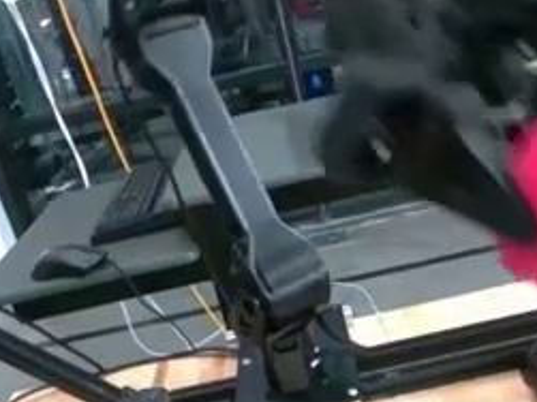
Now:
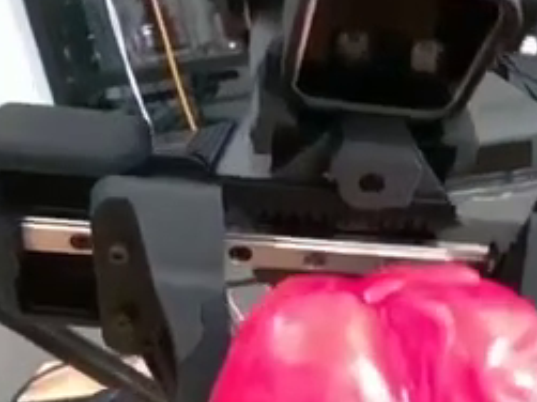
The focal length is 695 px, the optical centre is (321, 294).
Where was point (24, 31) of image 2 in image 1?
out of view
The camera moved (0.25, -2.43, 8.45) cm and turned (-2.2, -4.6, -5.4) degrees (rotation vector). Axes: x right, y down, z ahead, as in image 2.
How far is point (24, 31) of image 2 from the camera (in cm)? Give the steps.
Match in image 1: out of view, so can't triangulate
Depth by eye ≈ 327.0 cm
